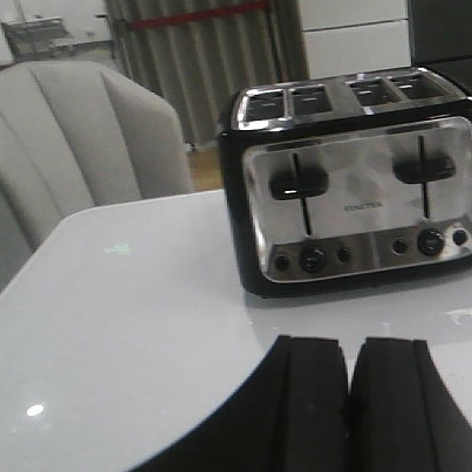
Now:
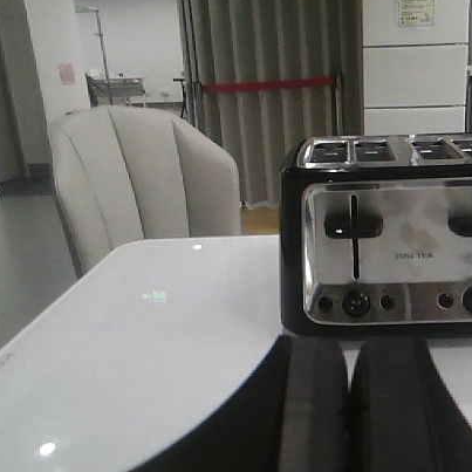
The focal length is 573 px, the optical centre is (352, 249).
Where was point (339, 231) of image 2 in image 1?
[288, 192]
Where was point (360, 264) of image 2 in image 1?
[311, 220]
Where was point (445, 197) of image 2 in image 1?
[387, 145]
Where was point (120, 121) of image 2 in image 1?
[45, 79]
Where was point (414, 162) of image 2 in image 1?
[352, 112]
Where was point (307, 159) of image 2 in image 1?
[243, 116]
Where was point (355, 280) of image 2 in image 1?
[308, 237]
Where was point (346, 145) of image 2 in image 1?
[282, 95]
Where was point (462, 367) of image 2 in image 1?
[423, 307]
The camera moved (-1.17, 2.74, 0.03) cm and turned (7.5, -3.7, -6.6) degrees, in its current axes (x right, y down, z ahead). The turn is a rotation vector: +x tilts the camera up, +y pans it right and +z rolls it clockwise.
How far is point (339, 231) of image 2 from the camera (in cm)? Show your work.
In image 1: (288, 192)
Lens distortion: small
Corrected for the turn = (288, 192) rotated by (-7.5, 3.7, 6.6) degrees = (328, 262)
Disparity in y = 262 − 231 = 31 px
Pixels from centre = 262 − 249 = 13 px
Depth = (focal length × move down − pixels from centre × move ahead) / disparity = (573 × 2.74 − 13 × 0.03) / 31 = (1570.02 − 0.39) / 31 = 1569.63 / 31 = 50.6 cm
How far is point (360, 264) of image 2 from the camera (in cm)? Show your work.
In image 1: (311, 220)
Lens distortion: small
Corrected for the turn = (311, 220) rotated by (-7.5, 3.7, 6.6) degrees = (347, 293)
Disparity in y = 293 − 264 = 29 px
Pixels from centre = 293 − 249 = 44 px
Depth = (focal length × move down − pixels from centre × move ahead) / disparity = (573 × 2.74 − 44 × 0.03) / 29 = (1570.02 − 1.32) / 29 = 1568.7 / 29 = 54.1 cm
